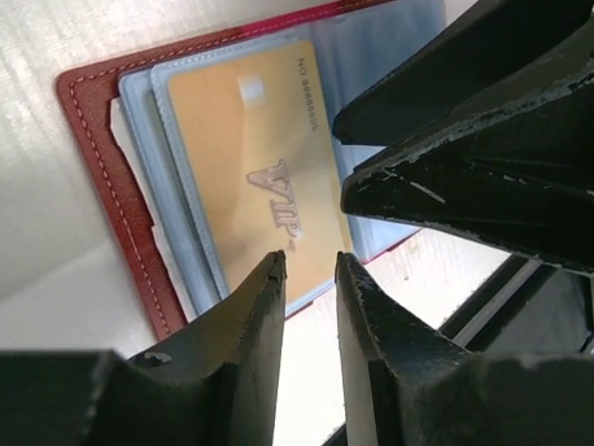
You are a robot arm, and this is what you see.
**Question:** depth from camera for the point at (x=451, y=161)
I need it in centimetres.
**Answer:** ~13.8 centimetres

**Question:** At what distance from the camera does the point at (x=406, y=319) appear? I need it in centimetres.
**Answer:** ~9.5 centimetres

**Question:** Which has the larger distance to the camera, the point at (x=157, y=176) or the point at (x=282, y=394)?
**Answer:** the point at (x=282, y=394)

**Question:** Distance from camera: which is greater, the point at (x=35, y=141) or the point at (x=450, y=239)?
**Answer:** the point at (x=450, y=239)

